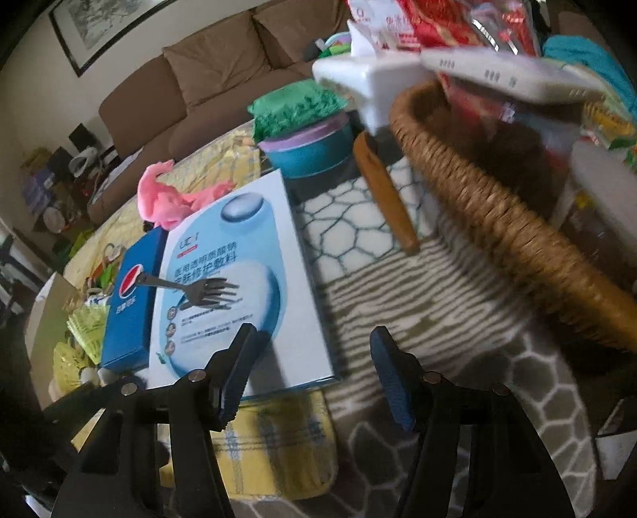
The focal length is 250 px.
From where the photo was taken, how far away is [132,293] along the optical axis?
0.628 ft

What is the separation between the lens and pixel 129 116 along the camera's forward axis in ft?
3.315

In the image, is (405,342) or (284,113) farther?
(284,113)

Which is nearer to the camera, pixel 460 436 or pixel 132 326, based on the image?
pixel 460 436

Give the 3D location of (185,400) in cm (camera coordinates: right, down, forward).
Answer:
(-4.0, 4.3, 6.1)

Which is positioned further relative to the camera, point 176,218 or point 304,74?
point 304,74

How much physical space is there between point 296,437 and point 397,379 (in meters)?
0.074

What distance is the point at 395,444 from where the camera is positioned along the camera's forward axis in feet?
0.306

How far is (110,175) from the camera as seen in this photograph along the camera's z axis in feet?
3.108

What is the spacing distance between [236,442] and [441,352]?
131 millimetres

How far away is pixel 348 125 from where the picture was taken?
0.766ft

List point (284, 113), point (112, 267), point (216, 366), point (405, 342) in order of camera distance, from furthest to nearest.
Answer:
point (112, 267), point (284, 113), point (405, 342), point (216, 366)

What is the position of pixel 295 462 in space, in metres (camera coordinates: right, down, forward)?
(-0.009, 0.107, 0.100)

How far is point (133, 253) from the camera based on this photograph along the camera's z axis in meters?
0.239

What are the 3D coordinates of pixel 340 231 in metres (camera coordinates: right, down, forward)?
(0.022, -0.025, 0.187)

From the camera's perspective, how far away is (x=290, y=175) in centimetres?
25.5

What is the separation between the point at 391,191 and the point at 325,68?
214 millimetres

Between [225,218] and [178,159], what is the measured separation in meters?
0.893

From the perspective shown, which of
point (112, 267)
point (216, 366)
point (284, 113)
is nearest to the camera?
point (216, 366)

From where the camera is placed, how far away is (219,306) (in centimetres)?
14.6

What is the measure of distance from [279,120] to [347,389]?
0.751ft

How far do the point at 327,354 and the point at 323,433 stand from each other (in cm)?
4.6

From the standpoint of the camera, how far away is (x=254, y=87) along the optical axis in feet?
2.679
